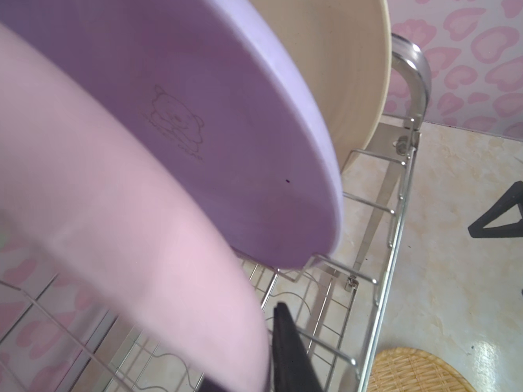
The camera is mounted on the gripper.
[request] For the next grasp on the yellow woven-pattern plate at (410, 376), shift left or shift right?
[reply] Right.
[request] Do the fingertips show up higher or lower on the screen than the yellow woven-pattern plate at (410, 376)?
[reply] Higher.
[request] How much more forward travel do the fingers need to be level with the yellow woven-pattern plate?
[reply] 14.3 cm.
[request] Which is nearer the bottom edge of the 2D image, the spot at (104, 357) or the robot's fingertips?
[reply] The spot at (104, 357).
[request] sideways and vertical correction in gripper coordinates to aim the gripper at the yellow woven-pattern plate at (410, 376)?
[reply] Right 21.3 cm / down 32.3 cm.
